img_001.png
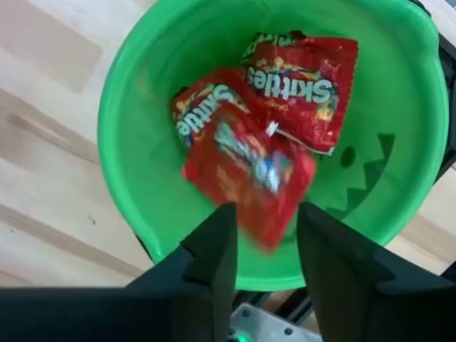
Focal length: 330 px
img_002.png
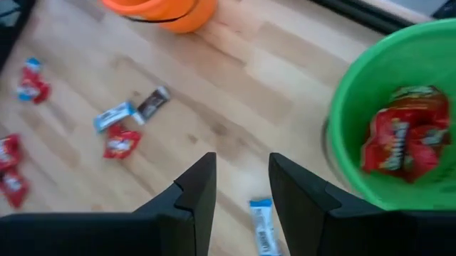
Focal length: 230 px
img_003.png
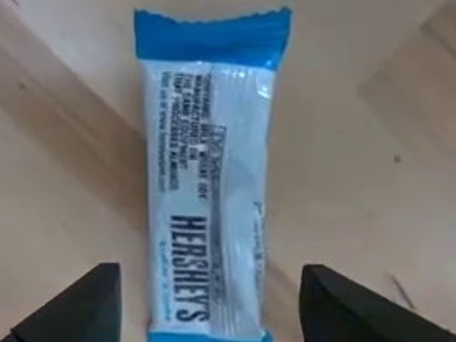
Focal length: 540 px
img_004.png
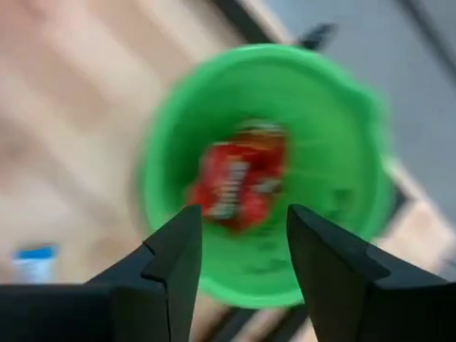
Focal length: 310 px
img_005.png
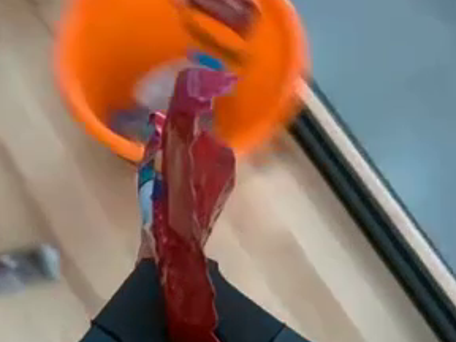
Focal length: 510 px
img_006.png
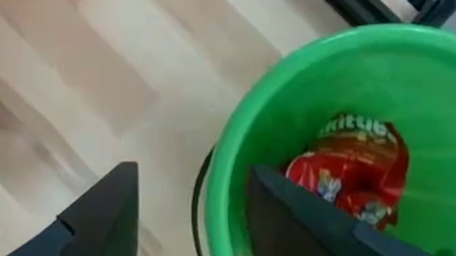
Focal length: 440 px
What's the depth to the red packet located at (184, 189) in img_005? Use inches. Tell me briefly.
3.3 in from the camera.

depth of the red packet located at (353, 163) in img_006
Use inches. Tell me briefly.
10.8 in, roughly.

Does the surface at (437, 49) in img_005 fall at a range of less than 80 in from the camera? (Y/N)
Y

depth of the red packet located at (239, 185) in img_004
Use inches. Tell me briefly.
Looks like 10.5 in.

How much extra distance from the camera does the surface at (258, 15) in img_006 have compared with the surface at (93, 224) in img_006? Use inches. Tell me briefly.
It's 10.4 in farther away.

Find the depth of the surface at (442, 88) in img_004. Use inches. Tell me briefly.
55.9 in or so.

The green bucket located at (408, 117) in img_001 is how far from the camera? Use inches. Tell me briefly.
Around 6.8 in.

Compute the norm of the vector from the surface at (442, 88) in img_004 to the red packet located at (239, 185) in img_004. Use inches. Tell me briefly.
Best guess: 61.5 in.

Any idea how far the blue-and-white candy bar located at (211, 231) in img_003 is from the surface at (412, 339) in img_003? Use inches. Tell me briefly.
It's about 2.5 in.

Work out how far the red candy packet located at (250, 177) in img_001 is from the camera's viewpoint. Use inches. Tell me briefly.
It's 7.7 in away.

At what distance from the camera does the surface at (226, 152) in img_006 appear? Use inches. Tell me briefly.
The surface at (226, 152) in img_006 sits about 7.6 in away.

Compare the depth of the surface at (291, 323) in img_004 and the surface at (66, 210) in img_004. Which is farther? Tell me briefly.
The surface at (291, 323) in img_004 is farther.

